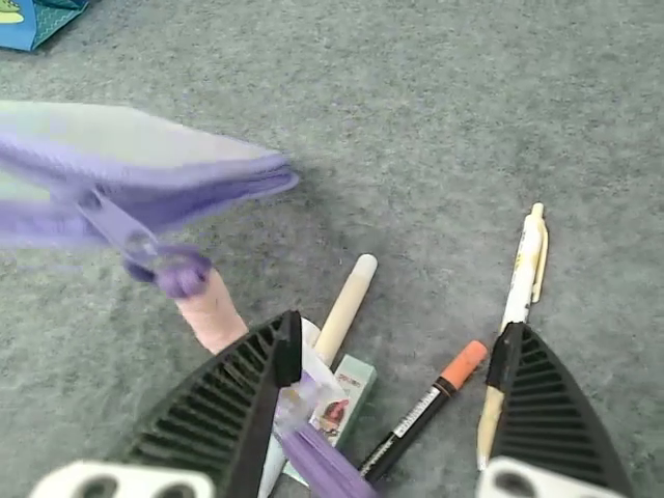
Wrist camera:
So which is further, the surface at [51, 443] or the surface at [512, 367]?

the surface at [51, 443]

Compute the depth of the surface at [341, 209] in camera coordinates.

30.1 centimeters

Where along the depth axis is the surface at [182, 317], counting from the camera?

27.7 centimeters

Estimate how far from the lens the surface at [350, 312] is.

25.2 centimeters

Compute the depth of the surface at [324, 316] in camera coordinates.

26.1 centimeters

